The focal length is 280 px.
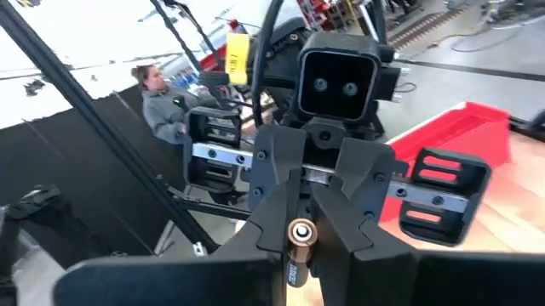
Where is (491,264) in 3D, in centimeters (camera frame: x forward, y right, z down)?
(3.6, 2.9, 1.5)

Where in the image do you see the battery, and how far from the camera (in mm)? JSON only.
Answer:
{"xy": [298, 242], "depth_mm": 87}

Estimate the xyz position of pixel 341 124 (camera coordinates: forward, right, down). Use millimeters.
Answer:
(173, 43, -17)

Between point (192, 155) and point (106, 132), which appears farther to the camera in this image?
point (106, 132)

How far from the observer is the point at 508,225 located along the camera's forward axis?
0.41 m

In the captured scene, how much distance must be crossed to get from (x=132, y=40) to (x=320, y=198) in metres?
4.03

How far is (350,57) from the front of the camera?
0.538 feet

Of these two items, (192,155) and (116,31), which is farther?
(116,31)

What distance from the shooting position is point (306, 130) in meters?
0.17

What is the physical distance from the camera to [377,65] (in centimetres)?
16.2

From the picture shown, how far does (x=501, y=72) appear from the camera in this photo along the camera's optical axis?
254.2cm

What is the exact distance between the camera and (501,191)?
46.5 centimetres

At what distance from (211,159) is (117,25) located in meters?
3.96

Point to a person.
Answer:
[163, 101]

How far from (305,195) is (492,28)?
4.45 meters

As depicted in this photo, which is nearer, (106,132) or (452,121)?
(106,132)

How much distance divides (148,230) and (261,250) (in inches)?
107.00

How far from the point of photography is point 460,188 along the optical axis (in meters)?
0.17

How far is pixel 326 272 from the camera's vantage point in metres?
0.08
